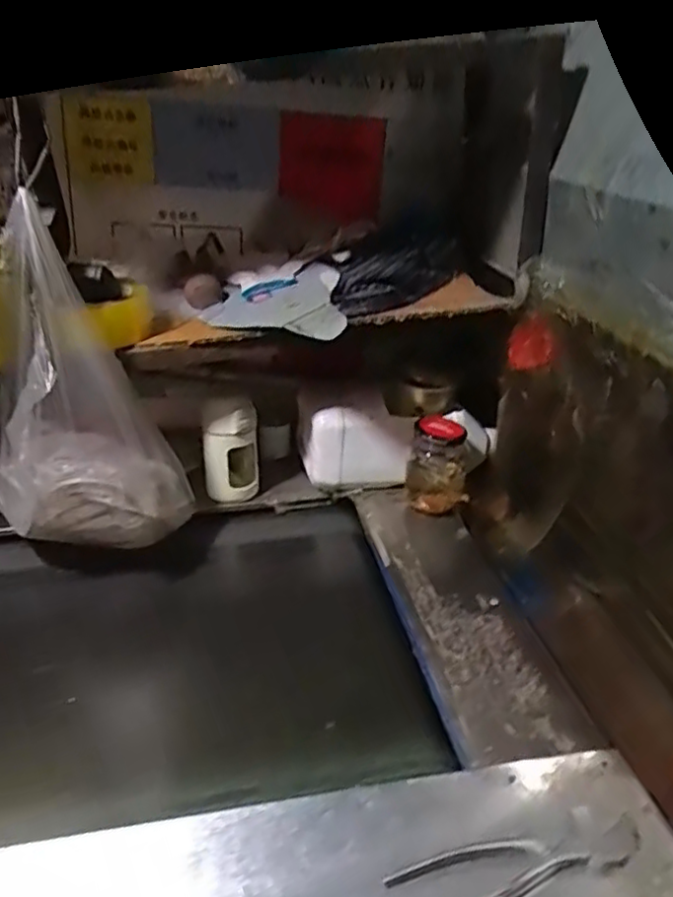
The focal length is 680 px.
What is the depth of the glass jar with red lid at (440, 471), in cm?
96.2
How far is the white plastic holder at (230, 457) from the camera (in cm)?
96.7
